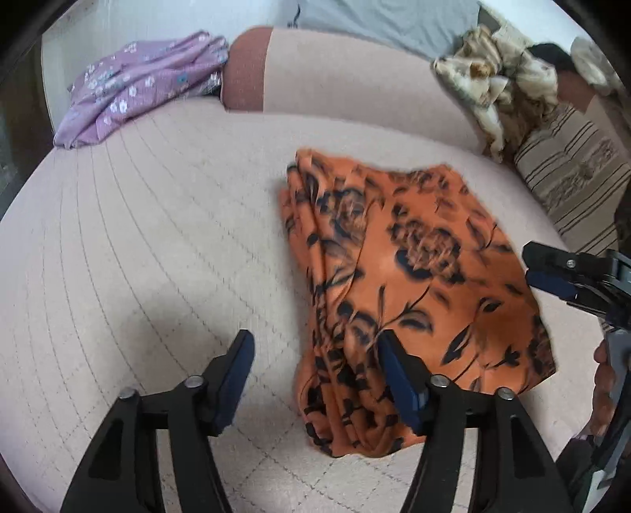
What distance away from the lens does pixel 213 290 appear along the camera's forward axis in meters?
0.181

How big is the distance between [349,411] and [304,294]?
0.096 metres

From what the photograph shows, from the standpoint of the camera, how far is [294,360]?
15.9 centimetres

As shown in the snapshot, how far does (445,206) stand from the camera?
0.744ft

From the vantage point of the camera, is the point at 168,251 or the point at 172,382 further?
the point at 168,251

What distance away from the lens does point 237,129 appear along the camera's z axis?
0.361 m

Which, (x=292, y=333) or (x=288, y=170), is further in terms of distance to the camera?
(x=288, y=170)

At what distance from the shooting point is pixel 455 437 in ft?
0.155

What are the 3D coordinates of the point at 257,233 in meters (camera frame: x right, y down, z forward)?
(-0.055, -0.035, 0.222)

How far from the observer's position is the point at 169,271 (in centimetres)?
18.3

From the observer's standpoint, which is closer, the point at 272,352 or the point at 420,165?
the point at 272,352

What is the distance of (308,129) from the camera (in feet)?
1.297

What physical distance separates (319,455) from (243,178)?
28.6 centimetres

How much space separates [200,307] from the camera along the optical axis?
0.558 feet

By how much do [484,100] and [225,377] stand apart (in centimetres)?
76.9

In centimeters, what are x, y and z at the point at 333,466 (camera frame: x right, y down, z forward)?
(1.1, 12.5, 11.8)

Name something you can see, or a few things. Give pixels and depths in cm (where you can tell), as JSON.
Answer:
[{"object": "quilted pink cushion", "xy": [137, 245], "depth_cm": 19.2}, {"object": "orange floral cloth", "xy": [410, 284]}, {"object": "striped pillow", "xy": [572, 174]}, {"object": "purple floral garment", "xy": [141, 95]}]

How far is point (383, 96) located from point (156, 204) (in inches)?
20.42
